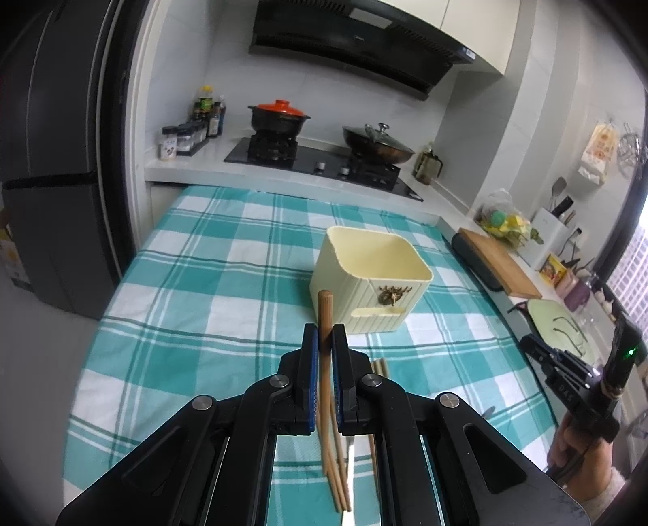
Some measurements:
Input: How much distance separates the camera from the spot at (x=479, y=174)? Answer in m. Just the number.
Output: 0.888
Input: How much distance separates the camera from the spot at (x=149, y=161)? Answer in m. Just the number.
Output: 0.597
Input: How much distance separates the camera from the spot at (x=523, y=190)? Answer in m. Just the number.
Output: 0.813
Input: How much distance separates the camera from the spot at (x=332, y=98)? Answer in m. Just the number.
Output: 1.022
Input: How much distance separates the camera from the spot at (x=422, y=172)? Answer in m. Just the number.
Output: 1.208
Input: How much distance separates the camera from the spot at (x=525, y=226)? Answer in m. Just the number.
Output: 0.740
